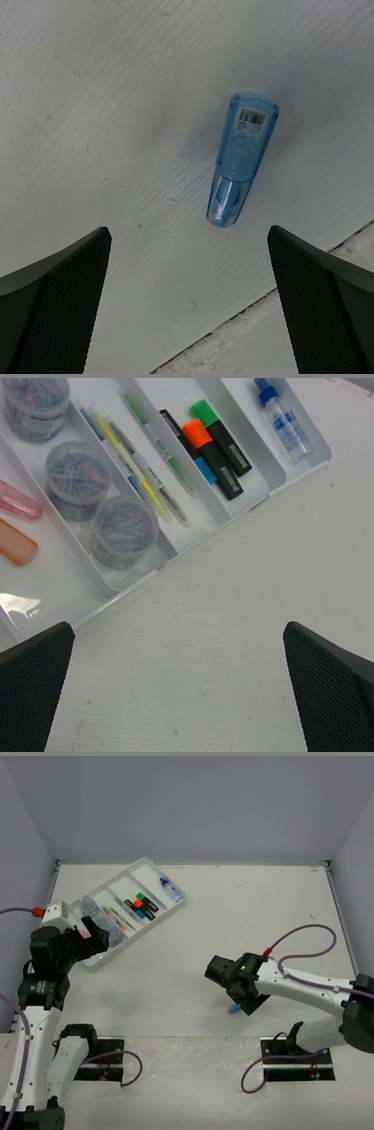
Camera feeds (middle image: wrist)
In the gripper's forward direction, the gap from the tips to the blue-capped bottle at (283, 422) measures 40.7 centimeters.
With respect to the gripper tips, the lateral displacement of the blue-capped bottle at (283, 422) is 13.4 centimeters to the right.
